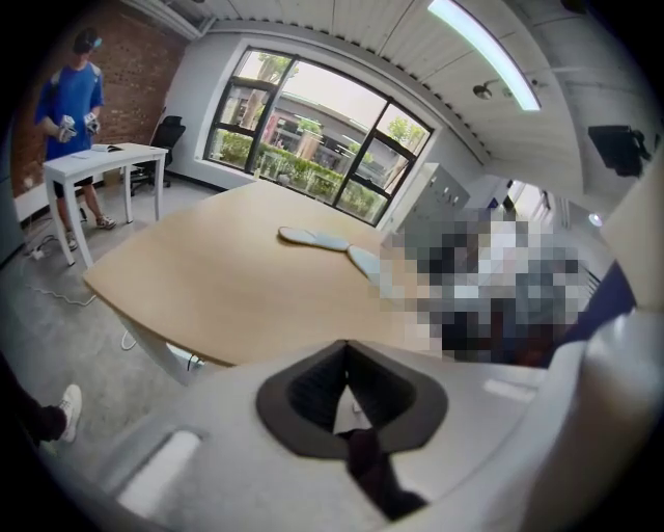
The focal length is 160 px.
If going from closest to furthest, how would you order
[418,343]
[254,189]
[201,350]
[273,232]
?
1. [201,350]
2. [418,343]
3. [273,232]
4. [254,189]

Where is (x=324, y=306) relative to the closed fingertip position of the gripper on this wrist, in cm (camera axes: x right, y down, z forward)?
(-3.5, 3.0, 18.9)

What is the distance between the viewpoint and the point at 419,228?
7.336 feet

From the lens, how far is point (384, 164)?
2329 mm

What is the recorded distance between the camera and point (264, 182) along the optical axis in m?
0.83

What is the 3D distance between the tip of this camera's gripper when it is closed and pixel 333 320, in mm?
180

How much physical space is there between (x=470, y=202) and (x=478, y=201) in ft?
0.79

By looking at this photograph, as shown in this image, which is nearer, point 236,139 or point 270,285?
point 270,285

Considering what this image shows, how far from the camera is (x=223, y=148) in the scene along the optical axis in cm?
192.4

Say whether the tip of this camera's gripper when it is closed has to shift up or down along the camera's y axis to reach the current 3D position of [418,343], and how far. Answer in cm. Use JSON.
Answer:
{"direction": "down", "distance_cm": 13.9}

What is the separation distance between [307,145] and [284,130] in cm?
44.6

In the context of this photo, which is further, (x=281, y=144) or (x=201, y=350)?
(x=281, y=144)

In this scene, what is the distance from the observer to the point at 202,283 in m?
0.20

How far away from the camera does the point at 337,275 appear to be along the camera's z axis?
1.332 ft

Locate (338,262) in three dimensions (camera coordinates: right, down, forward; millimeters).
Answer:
(2, -4, 465)

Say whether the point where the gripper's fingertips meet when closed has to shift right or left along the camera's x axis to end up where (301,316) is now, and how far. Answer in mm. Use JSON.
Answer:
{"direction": "left", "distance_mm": 70}

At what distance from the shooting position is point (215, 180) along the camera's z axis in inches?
75.96

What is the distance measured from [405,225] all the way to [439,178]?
854 millimetres

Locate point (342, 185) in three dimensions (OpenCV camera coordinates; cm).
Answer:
(8.2, -130.2, 244.8)

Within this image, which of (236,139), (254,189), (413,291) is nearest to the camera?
(413,291)

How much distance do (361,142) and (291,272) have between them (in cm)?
267.2

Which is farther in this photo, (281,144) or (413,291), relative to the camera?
(281,144)

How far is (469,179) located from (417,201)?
1.42 meters

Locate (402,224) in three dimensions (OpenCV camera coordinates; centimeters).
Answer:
(95.3, -57.5, 219.9)

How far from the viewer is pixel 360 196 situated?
2656mm

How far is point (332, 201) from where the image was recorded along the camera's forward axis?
263.2cm

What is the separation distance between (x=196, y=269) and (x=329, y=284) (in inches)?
10.62
